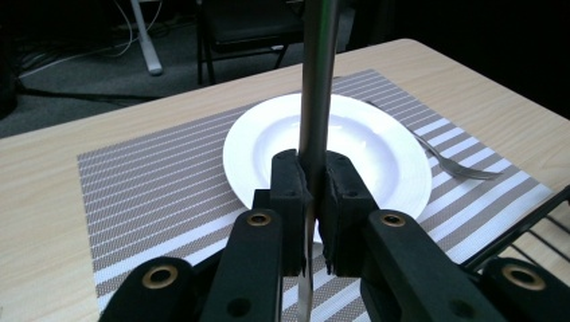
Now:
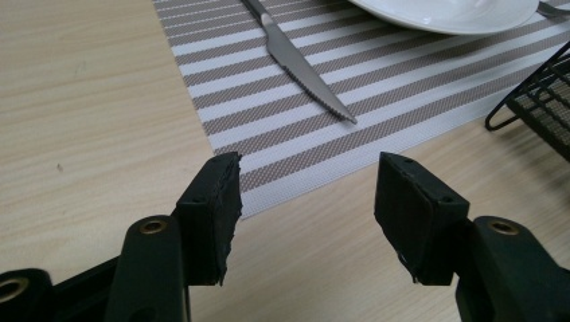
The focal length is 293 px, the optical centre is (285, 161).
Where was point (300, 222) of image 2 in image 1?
out of view
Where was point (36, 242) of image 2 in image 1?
out of view
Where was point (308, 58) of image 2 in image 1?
hidden
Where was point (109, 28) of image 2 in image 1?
[36, 257]
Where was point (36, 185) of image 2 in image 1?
out of view
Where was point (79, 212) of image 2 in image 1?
out of view
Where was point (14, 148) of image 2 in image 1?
out of view
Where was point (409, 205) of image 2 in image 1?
on the gripper
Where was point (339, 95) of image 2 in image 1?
hidden
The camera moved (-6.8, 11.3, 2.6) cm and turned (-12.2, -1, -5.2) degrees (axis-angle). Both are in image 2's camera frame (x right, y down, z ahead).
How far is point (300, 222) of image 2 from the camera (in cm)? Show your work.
In image 1: out of view, so can't triangulate
Depth ≈ 16.5 cm
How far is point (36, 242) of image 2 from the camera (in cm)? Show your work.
In image 1: out of view, so can't triangulate
Depth ≈ 14.6 cm
